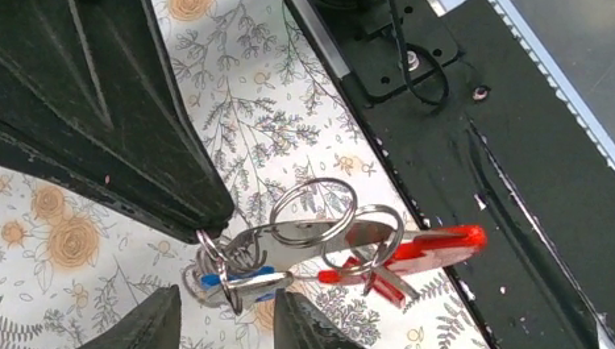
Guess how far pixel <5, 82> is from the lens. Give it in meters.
0.112
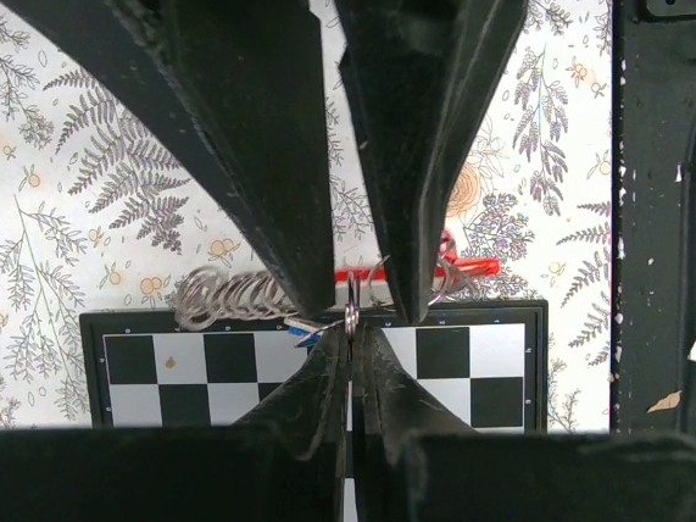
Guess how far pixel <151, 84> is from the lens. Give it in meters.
0.081
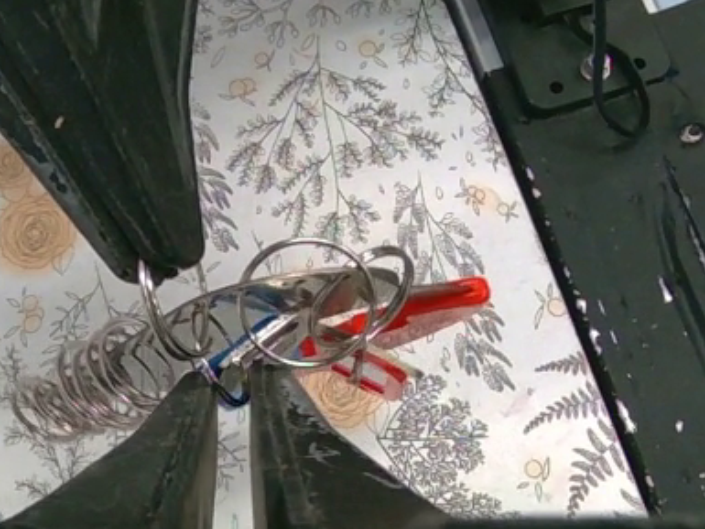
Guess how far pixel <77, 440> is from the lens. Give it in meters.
0.354
